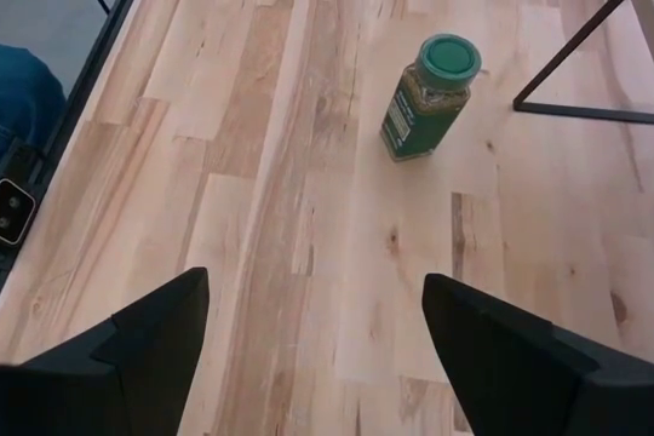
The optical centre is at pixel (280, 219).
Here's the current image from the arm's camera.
I need the 3D location of the green lid in the camera's coordinate frame (x right, y down, z forward). What is it in centimeters?
[11.8, -11.2, 27.9]
from the fingertips to the green-lidded jar, what's the x, y, z offset in centimeters? axes are x right, y down, z forward.
[10.3, -11.3, 18.7]
